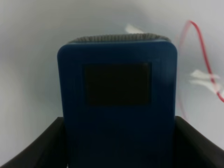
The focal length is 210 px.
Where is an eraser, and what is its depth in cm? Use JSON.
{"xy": [117, 115], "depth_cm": 9.8}
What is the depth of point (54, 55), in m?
0.156
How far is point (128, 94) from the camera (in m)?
0.097
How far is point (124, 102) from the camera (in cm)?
9.7
